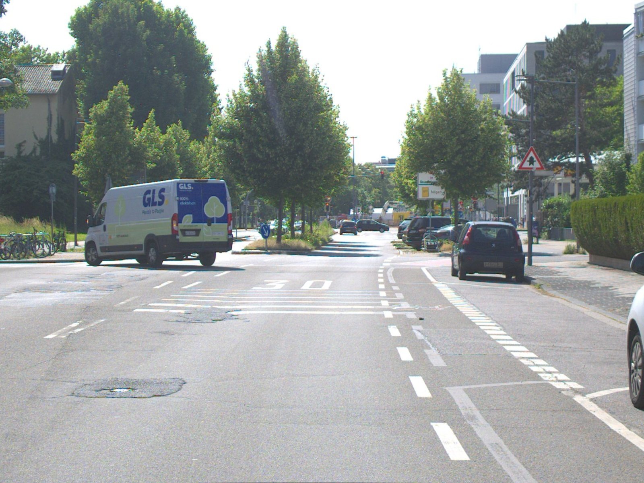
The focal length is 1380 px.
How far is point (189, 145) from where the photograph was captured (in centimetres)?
7408

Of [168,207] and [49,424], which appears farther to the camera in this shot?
[168,207]

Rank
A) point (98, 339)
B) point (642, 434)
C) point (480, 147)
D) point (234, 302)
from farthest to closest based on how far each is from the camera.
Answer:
point (480, 147) → point (234, 302) → point (98, 339) → point (642, 434)

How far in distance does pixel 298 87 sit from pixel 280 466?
174 ft

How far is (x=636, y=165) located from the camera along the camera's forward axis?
75.4 meters

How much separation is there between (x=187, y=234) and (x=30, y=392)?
2780 centimetres

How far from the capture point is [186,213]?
39.5 meters

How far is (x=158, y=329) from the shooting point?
18220 millimetres

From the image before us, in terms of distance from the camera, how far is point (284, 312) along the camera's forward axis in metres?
21.5

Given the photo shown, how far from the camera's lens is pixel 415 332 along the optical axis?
1807 centimetres

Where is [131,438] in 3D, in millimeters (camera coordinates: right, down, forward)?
(-1311, 1353, 9492)

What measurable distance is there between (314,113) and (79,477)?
53.9m

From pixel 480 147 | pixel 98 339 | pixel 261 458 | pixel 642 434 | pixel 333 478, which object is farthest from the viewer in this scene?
pixel 480 147

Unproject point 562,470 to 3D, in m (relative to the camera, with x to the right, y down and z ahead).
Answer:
(1.47, 1.38, 8.43)

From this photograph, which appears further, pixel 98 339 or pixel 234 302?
pixel 234 302

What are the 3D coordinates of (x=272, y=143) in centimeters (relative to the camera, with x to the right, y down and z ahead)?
(-218, -428, 6083)

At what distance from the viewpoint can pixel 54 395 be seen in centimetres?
1170

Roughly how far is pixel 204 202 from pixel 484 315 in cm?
1966

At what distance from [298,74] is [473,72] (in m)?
7.78

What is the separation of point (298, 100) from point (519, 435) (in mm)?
51422

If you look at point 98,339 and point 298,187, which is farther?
point 298,187

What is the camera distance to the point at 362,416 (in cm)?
1062

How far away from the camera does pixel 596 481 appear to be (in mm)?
8088
